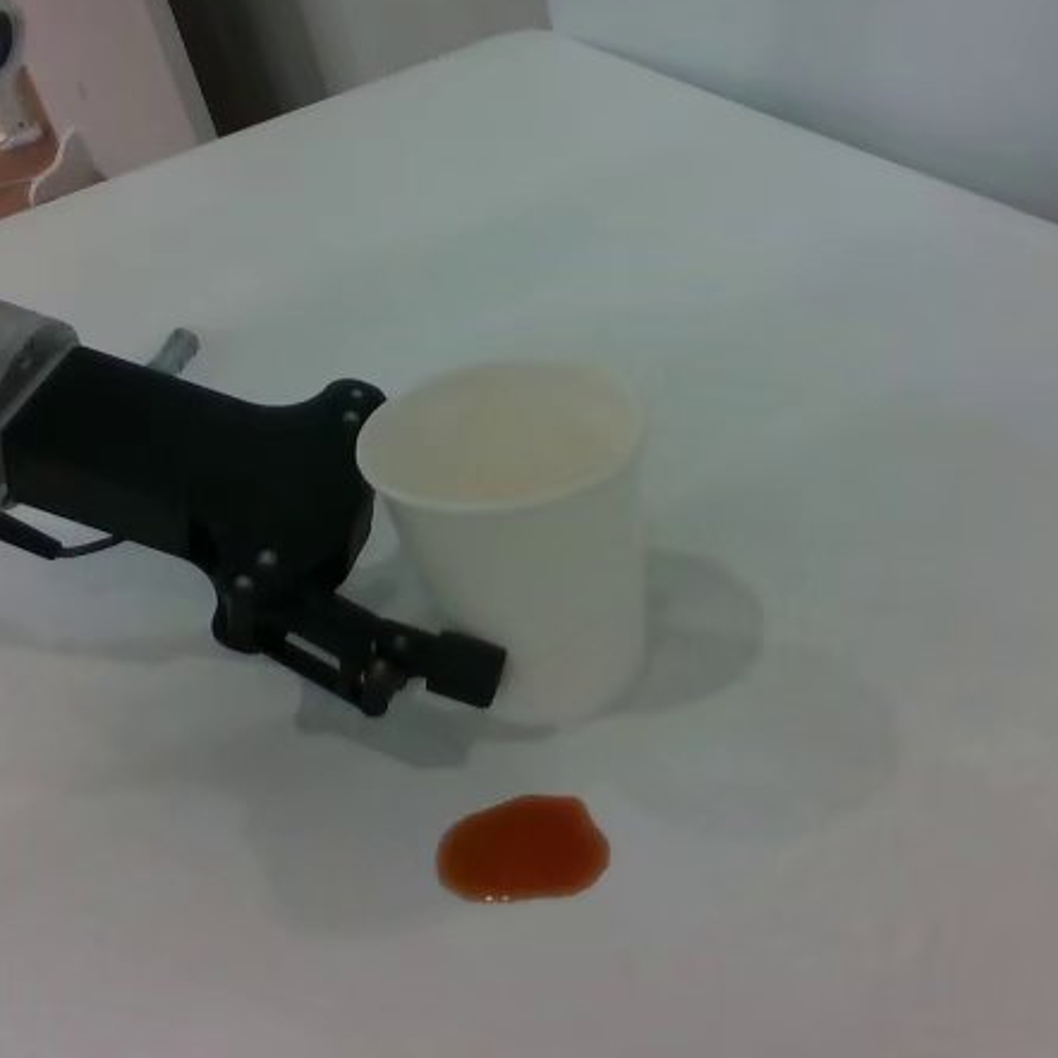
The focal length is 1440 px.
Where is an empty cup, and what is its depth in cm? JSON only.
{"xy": [508, 523], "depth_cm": 34.8}
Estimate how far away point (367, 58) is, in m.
1.698
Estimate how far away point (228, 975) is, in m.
0.351
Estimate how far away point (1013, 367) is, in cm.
50.0
